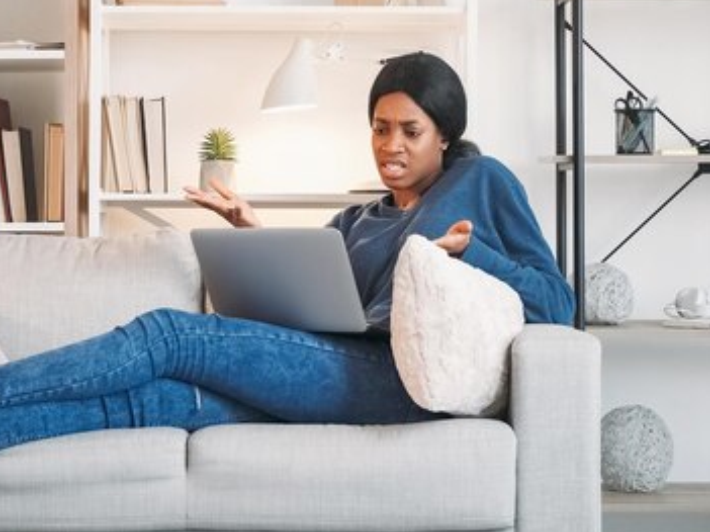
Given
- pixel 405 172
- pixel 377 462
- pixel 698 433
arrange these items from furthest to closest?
pixel 698 433 → pixel 405 172 → pixel 377 462

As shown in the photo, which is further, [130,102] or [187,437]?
[130,102]

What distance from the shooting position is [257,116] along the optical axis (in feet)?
13.9

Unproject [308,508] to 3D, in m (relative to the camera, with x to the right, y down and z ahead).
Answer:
(-0.08, 0.43, 2.97)

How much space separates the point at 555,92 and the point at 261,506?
1647 mm

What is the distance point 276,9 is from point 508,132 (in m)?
0.70

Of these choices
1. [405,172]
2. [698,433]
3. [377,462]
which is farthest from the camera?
[698,433]

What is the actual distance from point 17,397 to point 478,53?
1724mm

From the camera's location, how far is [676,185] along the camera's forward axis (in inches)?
167

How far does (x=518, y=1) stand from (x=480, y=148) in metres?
0.44

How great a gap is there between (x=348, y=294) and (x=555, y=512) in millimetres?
562

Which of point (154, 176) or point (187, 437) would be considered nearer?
point (187, 437)

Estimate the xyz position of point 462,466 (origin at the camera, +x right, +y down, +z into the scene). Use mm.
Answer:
(190, 356, 2985)

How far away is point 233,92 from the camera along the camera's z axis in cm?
423

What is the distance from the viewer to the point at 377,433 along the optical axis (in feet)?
9.97

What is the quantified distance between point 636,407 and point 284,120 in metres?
1.13

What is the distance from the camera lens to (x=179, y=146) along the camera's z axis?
424cm

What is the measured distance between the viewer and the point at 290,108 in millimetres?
3916

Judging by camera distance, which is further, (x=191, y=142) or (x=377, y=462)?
(x=191, y=142)

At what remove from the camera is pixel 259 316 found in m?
3.34

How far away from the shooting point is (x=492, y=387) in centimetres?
308

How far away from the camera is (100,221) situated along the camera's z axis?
3.95 metres

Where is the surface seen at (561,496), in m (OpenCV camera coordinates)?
(0.37, 0.42, 3.05)
